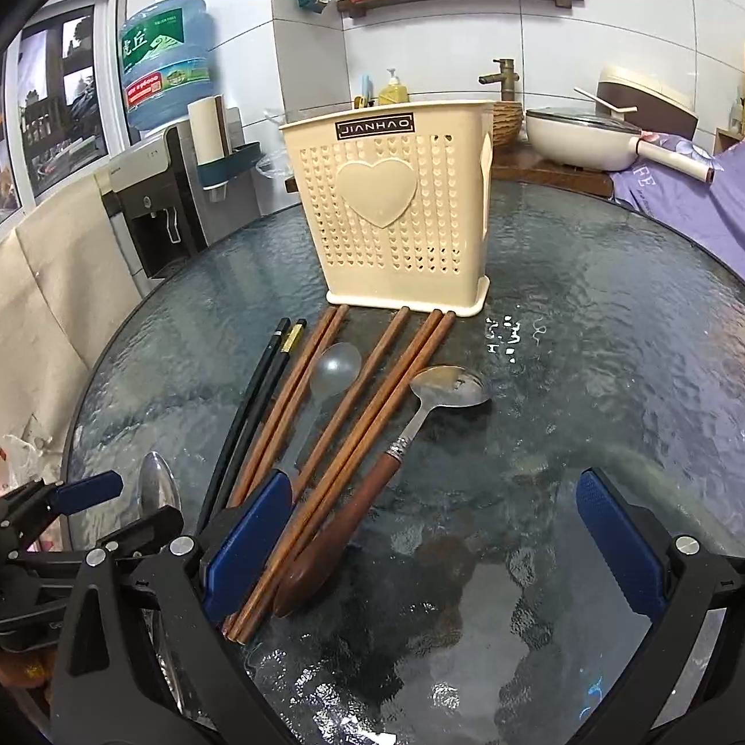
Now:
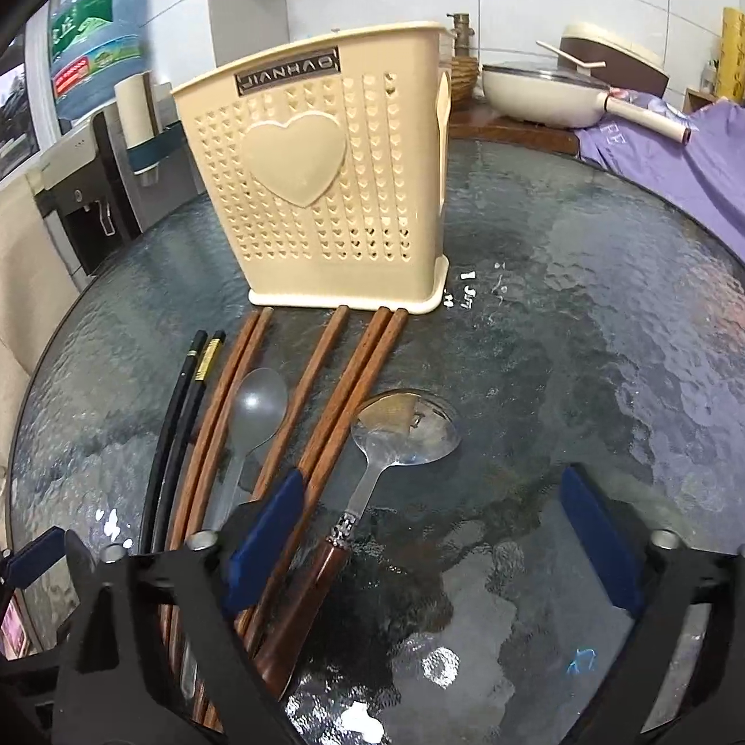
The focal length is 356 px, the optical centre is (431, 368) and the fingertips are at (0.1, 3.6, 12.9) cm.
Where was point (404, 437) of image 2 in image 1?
[448, 392]
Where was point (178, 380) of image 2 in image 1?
[265, 352]
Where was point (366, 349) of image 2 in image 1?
[423, 337]
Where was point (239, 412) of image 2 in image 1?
[320, 372]
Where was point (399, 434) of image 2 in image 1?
[445, 390]
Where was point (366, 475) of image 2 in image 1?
[419, 411]
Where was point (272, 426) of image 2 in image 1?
[347, 382]
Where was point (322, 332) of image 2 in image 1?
[388, 325]
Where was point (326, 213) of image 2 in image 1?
[398, 234]
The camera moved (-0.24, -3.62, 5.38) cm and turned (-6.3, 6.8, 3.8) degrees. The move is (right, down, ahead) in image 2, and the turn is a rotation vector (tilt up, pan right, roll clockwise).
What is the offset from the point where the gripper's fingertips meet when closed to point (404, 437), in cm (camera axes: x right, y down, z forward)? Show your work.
Match in image 1: (448, 392)
Lens distortion: small
With the camera's turn undone = (448, 392) rotated by (6.3, -6.8, -3.8) degrees = (406, 353)
Parallax in y = 353 − 437 = -84 px
Pixels from centre = 353 − 368 = -15 px
Depth = (focal length × move down − pixels from centre × move ahead) ÷ parallax = (356 × (-3.62) − (-15) × 5.38) ÷ (-84) = (-1288.72 − (-80.7)) ÷ (-84) = -1208.02 ÷ (-84) = 14.4 cm
Right of the camera = (x − centre x) × depth ÷ focal length = (404 − 431) × 14.4 ÷ 356 = -1.1 cm
Down from the camera = (y − centre y) × depth ÷ focal length = (437 − 368) × 14.4 ÷ 356 = 2.8 cm
From the fingertips = (right, down, depth) − fingertips = (-1.1, 2.8, 14.4) − (0.1, 3.6, 12.9) = (-1.2, -0.8, 1.5) cm
Would closing now pinch that exact spot? no
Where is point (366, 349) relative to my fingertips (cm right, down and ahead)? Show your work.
Match in image 1: (423, 337)
Lens distortion: small
With the camera's turn undone = (423, 337) rotated by (6.3, -6.8, -3.8) degrees = (377, 299)
Parallax in y = 299 − 349 = -50 px
Pixels from centre = 299 − 368 = -69 px
Depth = (focal length × move down − pixels from centre × move ahead) ÷ parallax = (356 × (-3.62) − (-69) × 5.38) ÷ (-50) = (-1288.72 − (-371.22)) ÷ (-50) = -917.5 ÷ (-50) = 18.4 cm
Right of the camera = (x − centre x) × depth ÷ focal length = (366 − 431) × 18.4 ÷ 356 = -3.4 cm
Down from the camera = (y − centre y) × depth ÷ focal length = (349 − 368) × 18.4 ÷ 356 = -1.0 cm
From the fingertips = (right, down, depth) − fingertips = (-3.4, -1.0, 18.4) − (0.1, 3.6, 12.9) = (-3.5, -4.6, 5.5) cm
Would closing now pinch that exact spot? no
